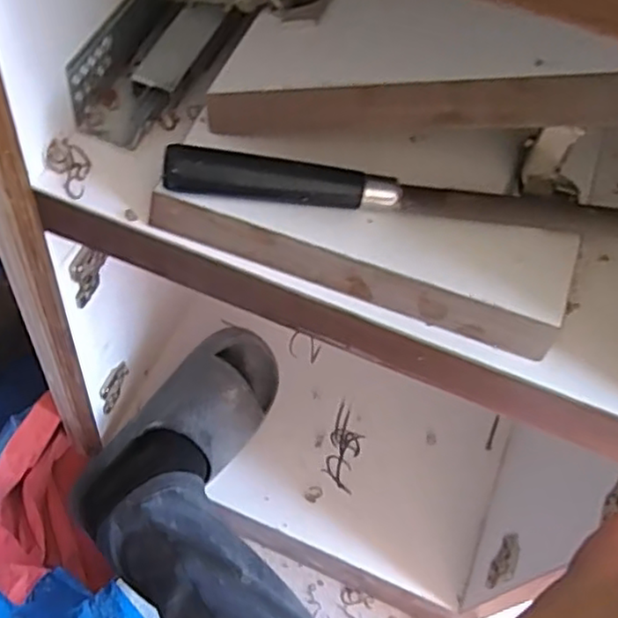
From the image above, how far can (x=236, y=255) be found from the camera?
1.292 feet

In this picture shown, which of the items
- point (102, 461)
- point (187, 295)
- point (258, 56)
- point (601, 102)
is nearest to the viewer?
point (601, 102)

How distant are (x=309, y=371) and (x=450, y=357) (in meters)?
0.457

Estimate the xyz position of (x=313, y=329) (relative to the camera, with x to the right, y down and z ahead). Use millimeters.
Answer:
(1, 14, 412)

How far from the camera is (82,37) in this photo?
406 mm

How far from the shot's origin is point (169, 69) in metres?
0.432

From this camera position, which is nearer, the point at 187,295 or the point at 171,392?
the point at 171,392

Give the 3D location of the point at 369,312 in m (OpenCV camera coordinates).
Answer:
(0.032, 0.004, 0.391)

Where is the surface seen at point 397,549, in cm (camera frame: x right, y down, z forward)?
(9.5, 26.2, 72.9)

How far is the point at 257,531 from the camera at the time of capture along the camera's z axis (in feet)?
2.428

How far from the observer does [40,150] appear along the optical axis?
40.3 centimetres

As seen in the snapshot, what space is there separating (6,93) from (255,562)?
1.443ft

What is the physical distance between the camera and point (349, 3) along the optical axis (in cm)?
43.6

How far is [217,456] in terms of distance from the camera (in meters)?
0.702

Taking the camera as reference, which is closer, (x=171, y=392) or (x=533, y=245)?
(x=533, y=245)

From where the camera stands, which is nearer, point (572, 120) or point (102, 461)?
point (572, 120)

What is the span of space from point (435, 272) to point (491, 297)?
32 mm

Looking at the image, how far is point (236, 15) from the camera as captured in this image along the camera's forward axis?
1.534 ft

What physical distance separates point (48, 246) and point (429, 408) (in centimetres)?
53.0

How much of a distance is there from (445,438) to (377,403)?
0.089 metres

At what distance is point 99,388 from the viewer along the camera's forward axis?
0.647 metres

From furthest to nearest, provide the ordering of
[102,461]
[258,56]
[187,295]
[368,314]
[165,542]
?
[187,295]
[102,461]
[165,542]
[258,56]
[368,314]

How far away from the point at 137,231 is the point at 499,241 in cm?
20.3
